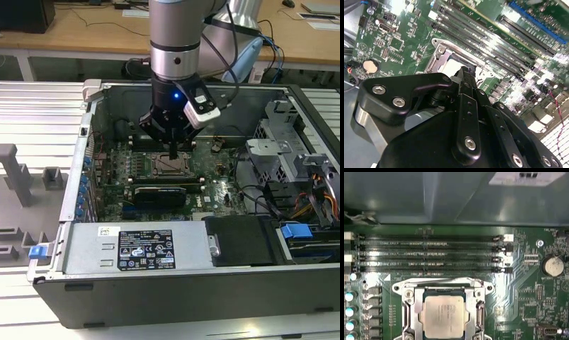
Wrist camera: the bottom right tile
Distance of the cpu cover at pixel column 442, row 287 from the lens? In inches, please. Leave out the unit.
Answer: 7.9
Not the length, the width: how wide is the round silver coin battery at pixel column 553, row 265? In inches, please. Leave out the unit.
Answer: 0.8
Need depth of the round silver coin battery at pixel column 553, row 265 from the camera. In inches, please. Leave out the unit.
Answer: 8.1
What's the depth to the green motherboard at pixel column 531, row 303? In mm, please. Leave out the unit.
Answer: 213
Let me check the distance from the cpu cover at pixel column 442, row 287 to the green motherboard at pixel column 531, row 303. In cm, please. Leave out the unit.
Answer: 9.6
